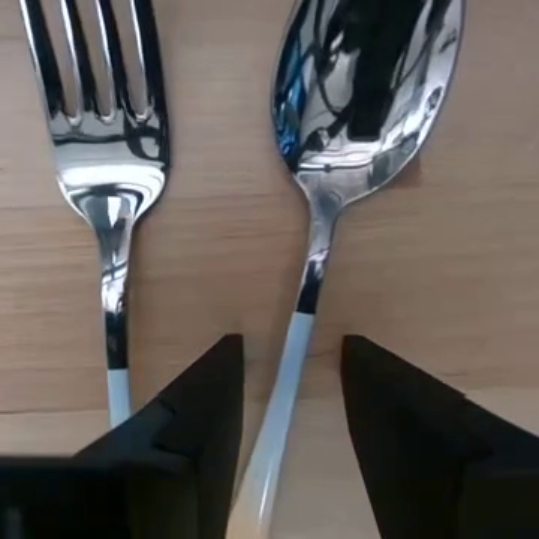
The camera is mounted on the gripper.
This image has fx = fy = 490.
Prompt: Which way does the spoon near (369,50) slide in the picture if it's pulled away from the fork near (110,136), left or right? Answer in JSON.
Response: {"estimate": "right"}

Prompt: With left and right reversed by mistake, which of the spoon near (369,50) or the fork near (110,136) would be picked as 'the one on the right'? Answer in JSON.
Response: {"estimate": "the fork"}

